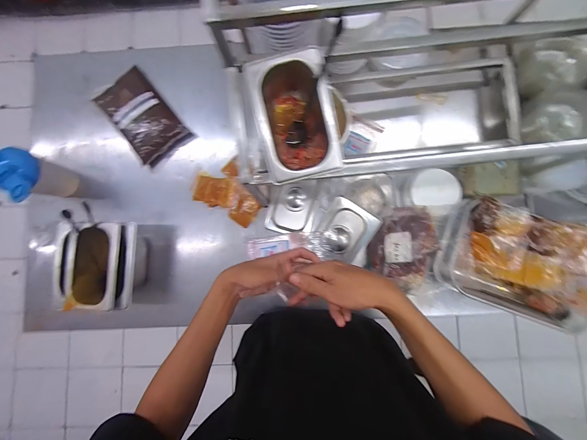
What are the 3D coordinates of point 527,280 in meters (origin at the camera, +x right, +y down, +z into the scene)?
(0.472, 0.121, 0.535)

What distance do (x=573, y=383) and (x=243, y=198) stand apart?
1.90 meters

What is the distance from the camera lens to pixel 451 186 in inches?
23.12

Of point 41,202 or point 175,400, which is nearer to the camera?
point 175,400

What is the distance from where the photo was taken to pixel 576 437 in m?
1.28

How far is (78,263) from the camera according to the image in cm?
53.8

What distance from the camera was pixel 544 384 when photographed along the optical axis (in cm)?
133.6

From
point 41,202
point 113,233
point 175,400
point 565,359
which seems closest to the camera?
point 175,400

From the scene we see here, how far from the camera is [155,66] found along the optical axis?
2.251 ft

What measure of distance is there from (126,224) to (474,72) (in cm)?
88.1

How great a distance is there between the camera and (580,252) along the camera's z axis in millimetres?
538

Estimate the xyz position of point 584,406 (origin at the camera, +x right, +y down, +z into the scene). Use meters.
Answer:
(1.430, 0.919, 1.307)

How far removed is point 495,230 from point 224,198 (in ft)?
1.93

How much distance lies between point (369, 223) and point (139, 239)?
1.727 ft

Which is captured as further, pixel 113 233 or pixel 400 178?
pixel 400 178

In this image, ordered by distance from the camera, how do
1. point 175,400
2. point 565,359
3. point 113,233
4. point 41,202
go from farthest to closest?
point 565,359, point 41,202, point 113,233, point 175,400

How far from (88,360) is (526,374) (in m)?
2.29

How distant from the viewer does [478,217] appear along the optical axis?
0.56m

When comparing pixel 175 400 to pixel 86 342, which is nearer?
pixel 175 400

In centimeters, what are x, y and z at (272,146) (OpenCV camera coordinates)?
(-3.1, -11.0, 39.8)

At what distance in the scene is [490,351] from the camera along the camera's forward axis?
4.575 ft

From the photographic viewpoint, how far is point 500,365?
1383 millimetres

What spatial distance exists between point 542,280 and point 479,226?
16.1 cm
